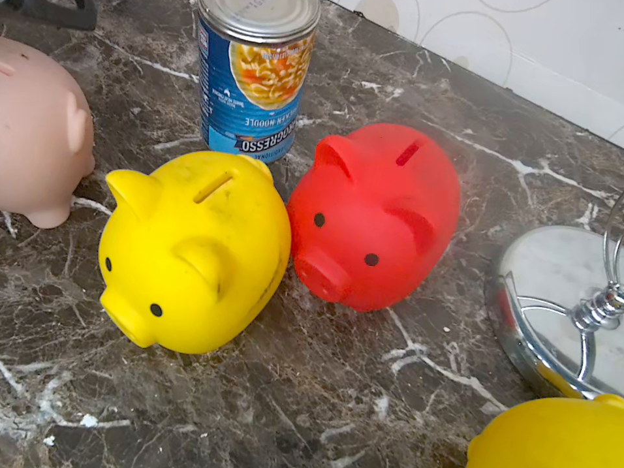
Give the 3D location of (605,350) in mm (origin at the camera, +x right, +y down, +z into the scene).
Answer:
(199, 76, 326)

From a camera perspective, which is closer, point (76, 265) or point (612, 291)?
point (76, 265)

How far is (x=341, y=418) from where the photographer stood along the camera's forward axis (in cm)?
27.8

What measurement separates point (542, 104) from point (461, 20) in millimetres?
125

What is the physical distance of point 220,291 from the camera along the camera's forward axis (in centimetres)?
21.5

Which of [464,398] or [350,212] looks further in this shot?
[464,398]

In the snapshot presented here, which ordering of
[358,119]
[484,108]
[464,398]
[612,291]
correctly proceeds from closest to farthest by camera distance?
[464,398] → [612,291] → [358,119] → [484,108]

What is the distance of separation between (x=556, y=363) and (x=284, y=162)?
24.6 centimetres

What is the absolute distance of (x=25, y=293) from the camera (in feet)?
0.89

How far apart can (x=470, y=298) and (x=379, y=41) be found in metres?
0.29

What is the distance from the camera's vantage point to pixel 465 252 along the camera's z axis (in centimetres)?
37.5

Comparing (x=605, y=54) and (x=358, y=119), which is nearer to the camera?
(x=358, y=119)

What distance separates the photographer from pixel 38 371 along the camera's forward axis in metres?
0.25

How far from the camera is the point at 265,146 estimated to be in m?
0.36

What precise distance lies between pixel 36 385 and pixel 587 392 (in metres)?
0.35

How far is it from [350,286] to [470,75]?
13.37 inches

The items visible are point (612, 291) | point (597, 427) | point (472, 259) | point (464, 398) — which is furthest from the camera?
point (472, 259)

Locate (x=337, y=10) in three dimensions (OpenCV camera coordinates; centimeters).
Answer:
(2.4, -23.6, 52.8)

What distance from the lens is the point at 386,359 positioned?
1.006 ft

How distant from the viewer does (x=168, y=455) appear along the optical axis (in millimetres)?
241

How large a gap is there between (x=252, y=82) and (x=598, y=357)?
29.6cm

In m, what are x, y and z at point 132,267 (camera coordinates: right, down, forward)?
(-0.091, 0.016, 0.211)

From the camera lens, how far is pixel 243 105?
32.5cm
